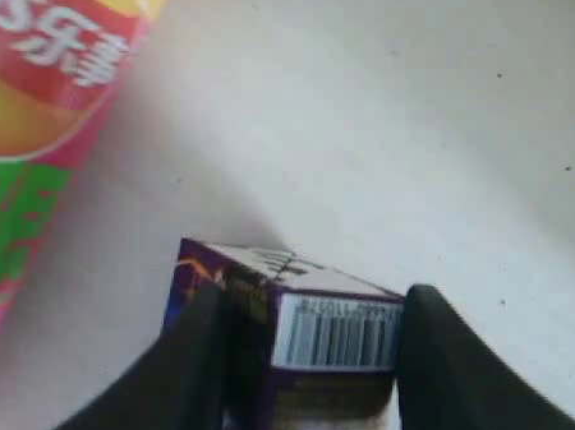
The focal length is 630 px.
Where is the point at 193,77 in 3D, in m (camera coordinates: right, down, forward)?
(-0.023, -0.034, 0.155)

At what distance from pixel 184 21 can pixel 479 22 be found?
0.241ft

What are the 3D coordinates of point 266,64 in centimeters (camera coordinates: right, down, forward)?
(-0.5, -3.7, 15.5)

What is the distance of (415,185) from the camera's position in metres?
0.155

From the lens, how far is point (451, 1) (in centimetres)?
15.2

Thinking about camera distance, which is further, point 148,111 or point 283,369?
point 148,111

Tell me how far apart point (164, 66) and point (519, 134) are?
0.090 m

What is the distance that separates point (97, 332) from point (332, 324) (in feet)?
0.262

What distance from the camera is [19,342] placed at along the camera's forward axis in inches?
6.30

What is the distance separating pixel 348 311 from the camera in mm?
102

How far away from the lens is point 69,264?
159 millimetres

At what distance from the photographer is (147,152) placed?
15.7 centimetres

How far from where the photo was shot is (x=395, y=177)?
155 millimetres

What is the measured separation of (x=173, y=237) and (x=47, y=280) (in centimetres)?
3.2

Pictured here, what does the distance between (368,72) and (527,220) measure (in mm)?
54

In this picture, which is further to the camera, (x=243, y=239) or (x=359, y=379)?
(x=243, y=239)

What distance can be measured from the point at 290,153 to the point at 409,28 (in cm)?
4.3

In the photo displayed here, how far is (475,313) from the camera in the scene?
15.6 cm

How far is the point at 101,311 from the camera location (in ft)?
0.520

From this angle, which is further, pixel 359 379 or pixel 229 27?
pixel 229 27

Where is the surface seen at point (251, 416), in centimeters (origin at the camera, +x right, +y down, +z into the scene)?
(-0.4, 2.4, 7.7)
